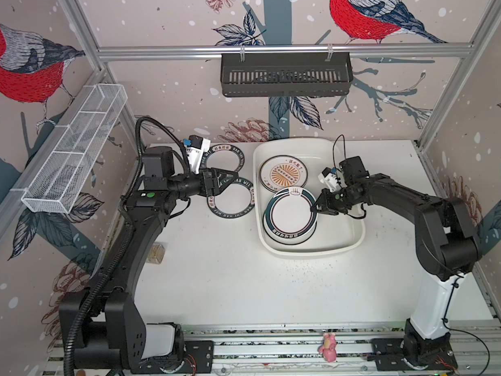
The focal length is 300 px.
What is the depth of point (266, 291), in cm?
87.5
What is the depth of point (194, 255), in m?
0.915
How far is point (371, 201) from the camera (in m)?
0.718
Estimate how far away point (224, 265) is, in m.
0.919
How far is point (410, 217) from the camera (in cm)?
58.7
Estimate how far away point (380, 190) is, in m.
0.687
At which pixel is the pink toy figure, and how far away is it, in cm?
(327, 348), 73.5 cm
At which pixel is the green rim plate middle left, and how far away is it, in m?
(236, 201), 1.089 m
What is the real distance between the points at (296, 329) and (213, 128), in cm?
79.6
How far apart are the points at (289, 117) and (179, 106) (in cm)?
43.1
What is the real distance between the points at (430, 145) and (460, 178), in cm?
25.2
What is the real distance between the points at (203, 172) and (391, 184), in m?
0.433
